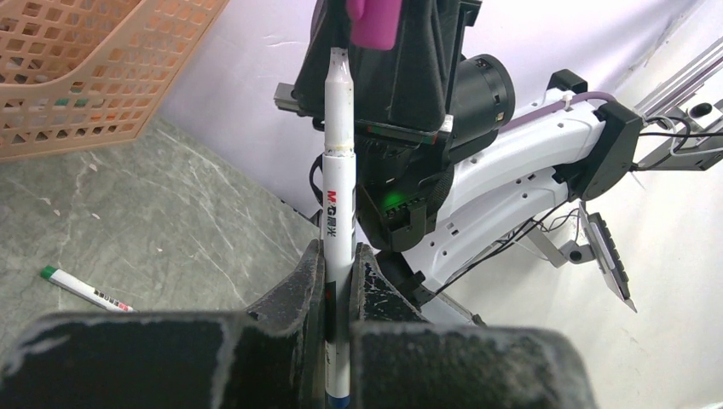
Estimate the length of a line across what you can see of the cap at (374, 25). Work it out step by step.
Real size ≈ 1.2 cm
Edge pixels: (351, 25), (398, 25)
Size in the image = 398 - 351 = 47 px
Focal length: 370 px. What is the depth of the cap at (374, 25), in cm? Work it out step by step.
Depth = focal length · real size / size in the image = 370 · 1.2 / 47 = 9.4 cm
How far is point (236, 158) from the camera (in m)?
0.676
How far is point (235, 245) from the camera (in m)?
0.486
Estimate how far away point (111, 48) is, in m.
0.334
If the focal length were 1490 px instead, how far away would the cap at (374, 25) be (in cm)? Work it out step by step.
Depth = focal length · real size / size in the image = 1490 · 1.2 / 47 = 38.0 cm
